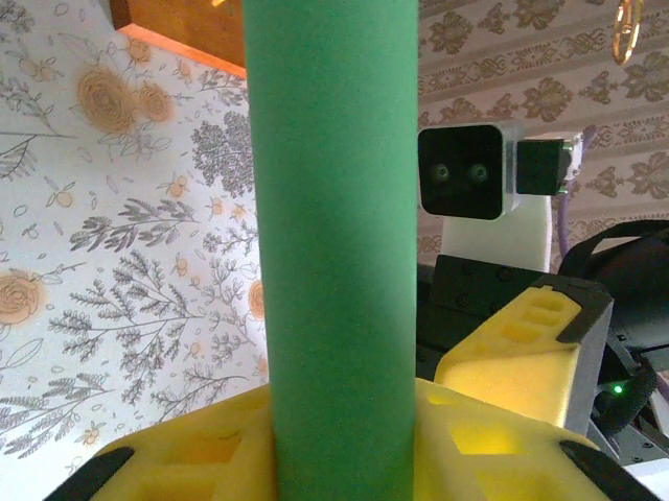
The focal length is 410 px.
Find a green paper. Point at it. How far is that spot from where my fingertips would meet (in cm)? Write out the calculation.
Where the fingertips would meet: at (345, 399), depth ≈ 9.4 cm
Green paper: at (330, 65), depth ≈ 5.6 cm
Forward = object depth - fingertip depth = 5.6 - 9.4 = -3.8 cm
Right of the fingertips ≈ -0.3 cm
Down from the fingertips ≈ -6.0 cm
Total distance = √(forward² + right² + down²) = √((-3.8)² + (-0.3)² + (-6.0)²) = 7.1 cm
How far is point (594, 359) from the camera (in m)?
0.124
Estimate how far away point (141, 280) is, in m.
0.293
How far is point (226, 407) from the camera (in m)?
0.077
